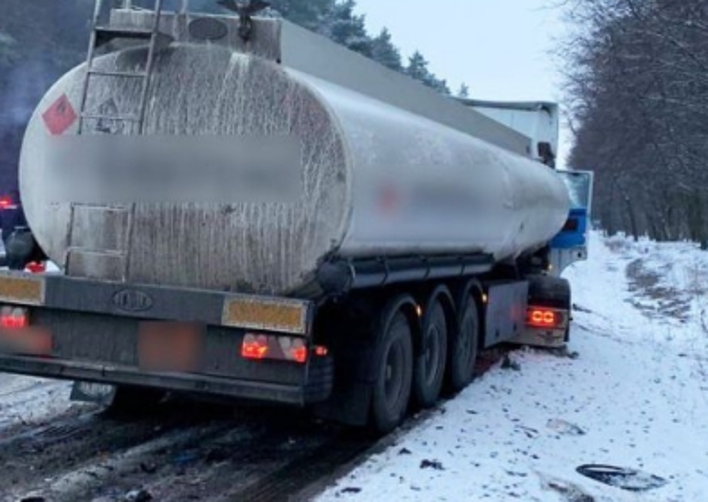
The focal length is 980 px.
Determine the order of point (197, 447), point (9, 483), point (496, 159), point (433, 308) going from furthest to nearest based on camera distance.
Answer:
point (496, 159)
point (433, 308)
point (197, 447)
point (9, 483)

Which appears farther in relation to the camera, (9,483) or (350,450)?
(350,450)

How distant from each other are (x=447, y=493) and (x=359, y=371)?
1.53 metres

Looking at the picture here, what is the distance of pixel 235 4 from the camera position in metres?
6.52

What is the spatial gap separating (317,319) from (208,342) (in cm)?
83

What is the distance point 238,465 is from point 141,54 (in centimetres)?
289

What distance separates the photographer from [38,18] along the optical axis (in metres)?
37.8

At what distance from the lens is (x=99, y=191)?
6691mm

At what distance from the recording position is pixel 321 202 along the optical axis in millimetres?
6285

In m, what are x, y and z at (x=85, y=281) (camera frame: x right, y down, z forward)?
(-1.78, 0.20, 6.57)

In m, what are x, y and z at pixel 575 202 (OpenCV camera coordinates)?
(4.37, -0.96, 19.16)

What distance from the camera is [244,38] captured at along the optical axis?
649 cm

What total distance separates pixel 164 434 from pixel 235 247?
6.30 feet

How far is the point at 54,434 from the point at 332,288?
8.76 ft

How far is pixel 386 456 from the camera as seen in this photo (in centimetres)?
682

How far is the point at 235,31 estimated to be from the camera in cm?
651

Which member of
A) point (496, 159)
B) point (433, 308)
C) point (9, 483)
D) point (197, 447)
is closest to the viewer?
point (9, 483)

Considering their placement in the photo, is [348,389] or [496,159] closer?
[348,389]

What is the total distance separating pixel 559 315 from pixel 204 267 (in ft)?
23.0

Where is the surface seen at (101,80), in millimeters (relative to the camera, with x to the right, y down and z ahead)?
(-1713, -1166, 6705)

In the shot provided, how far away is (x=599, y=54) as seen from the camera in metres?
25.5

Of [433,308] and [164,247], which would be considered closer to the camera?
[164,247]

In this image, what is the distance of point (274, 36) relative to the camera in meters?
6.45
